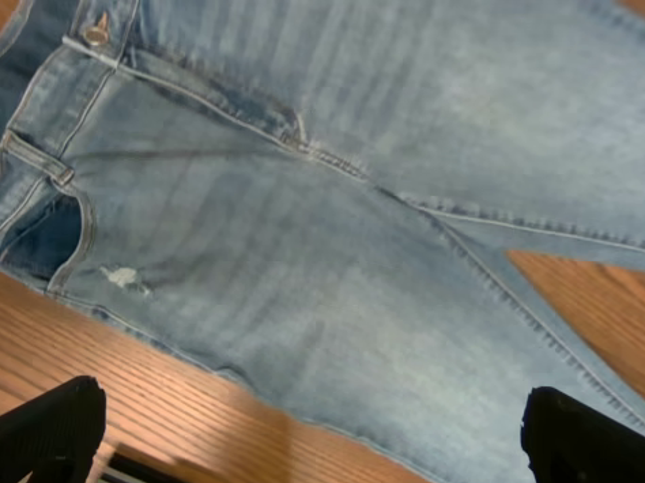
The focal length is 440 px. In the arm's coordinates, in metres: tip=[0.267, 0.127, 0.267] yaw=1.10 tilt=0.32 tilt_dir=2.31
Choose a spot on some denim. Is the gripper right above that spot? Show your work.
Denim: at (259, 176)
Where the gripper would land: (277, 235)
Offset right in the image: about -0.015 m
Offset up in the image: about 0.049 m
Image right, in the arm's axes = (cos(yaw), sin(yaw)) = (cos(1.10), sin(1.10)) = (0.454, 0.891)
Image up, in the arm's axes = (-sin(yaw), cos(yaw)) = (-0.891, 0.454)
Move = offset right * image right + offset up * image up = -0.015 * (0.454, 0.891) + 0.049 * (-0.891, 0.454) = (-0.050, 0.009) m
Goal = tip + move = (0.267, 0.127) + (-0.050, 0.009) = (0.217, 0.136) m
Distance to move = sqrt((-0.050)^2 + 0.009^2) = 0.051 m
Lined up (within 0.02 m)? 0.051 >= 0.02, so no
